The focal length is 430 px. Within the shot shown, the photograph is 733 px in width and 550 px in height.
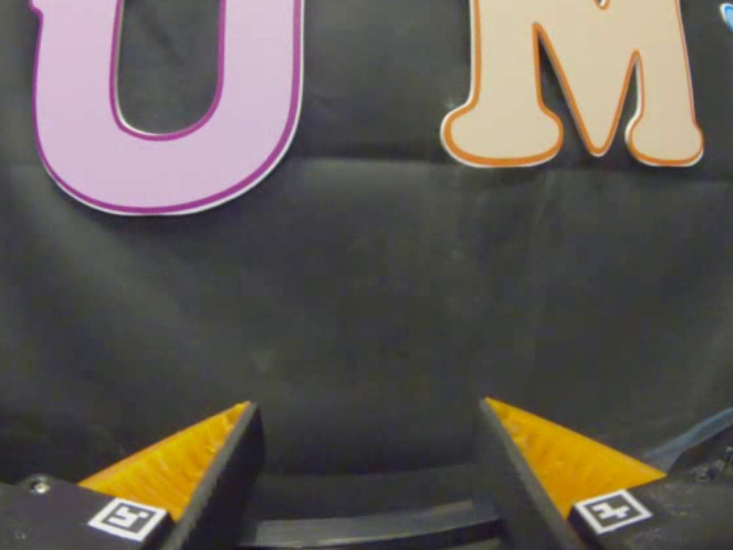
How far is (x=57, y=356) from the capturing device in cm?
30.9

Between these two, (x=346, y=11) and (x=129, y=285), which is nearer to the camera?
(x=346, y=11)

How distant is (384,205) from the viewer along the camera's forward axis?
298 mm

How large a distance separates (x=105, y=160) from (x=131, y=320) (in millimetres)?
144

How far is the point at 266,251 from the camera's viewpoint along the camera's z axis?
300 mm

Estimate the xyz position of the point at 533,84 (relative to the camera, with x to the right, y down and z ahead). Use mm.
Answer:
(125, -161, 274)

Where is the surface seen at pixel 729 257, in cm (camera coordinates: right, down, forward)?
(40.8, -1.0, 35.7)

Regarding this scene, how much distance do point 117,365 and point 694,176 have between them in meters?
0.569

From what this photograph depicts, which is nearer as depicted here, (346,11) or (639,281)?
(346,11)

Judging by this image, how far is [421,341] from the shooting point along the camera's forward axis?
329 mm

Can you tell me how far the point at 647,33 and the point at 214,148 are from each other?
393mm

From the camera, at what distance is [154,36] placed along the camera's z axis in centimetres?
24.7

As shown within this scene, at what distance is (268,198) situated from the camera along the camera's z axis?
0.289 metres

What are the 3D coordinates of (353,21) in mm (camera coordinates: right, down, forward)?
(-11, -206, 257)

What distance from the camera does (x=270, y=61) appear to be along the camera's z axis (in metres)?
0.257

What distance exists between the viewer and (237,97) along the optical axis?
0.865 ft

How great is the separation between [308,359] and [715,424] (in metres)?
0.564

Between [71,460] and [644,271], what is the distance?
617 mm

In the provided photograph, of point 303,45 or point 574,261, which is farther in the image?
point 574,261

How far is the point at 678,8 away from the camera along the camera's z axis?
26.5 centimetres

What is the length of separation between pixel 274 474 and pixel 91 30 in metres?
0.467
